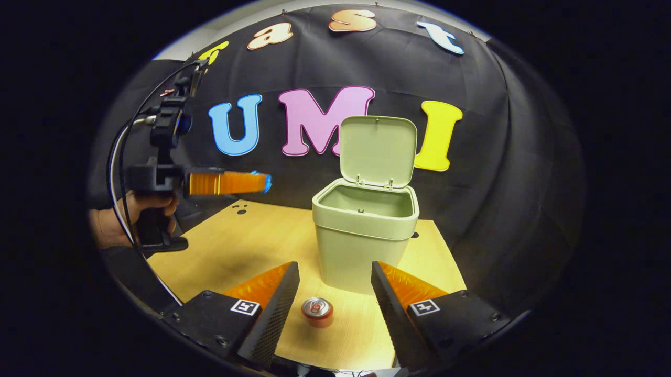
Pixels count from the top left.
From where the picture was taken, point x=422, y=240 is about 55.8 cm away.
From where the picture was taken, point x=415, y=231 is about 61.3 cm away.
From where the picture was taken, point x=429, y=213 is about 65.6 cm away.
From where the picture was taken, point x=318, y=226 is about 31.6 cm away.
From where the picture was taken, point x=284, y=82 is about 46.7 cm away.
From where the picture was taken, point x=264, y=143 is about 61.8 cm away.
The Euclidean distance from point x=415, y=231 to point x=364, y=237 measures 43.9 cm.
